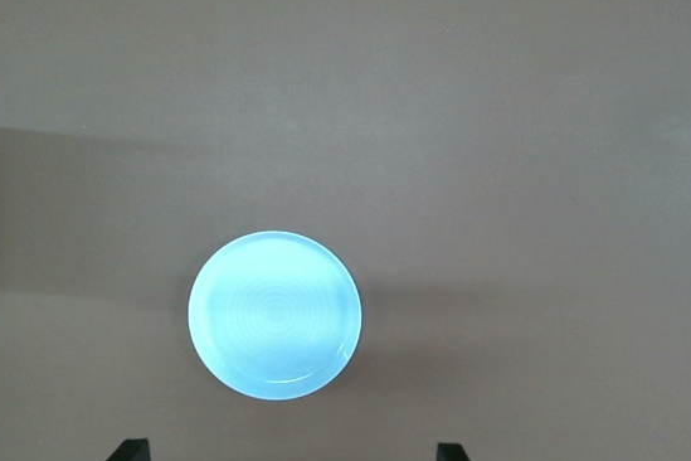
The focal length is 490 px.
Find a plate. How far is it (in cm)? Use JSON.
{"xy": [275, 301], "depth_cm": 53.4}
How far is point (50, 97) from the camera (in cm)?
50.4
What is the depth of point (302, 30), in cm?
49.4
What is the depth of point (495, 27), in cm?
49.2
